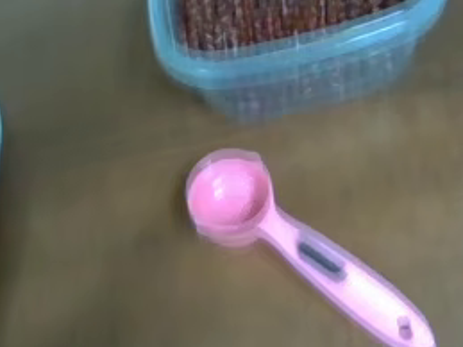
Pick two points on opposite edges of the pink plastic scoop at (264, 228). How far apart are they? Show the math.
Actual span ≈ 12.5 cm
Edges: (198, 163), (376, 337)
Span in the image = √((376 - 198)² + (337 - 163)²) = 249 px
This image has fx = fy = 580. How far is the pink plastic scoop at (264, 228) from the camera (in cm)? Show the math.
Distance from the camera = focal length × actual span / span in the image = 580 × 12.5 / 249 = 29.1 cm
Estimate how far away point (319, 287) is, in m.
0.28
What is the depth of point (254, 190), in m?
0.32
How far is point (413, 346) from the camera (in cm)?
26.8
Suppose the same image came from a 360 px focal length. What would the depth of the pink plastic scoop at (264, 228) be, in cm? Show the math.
Distance from the camera = focal length × actual span / span in the image = 360 × 12.5 / 249 = 18.1 cm
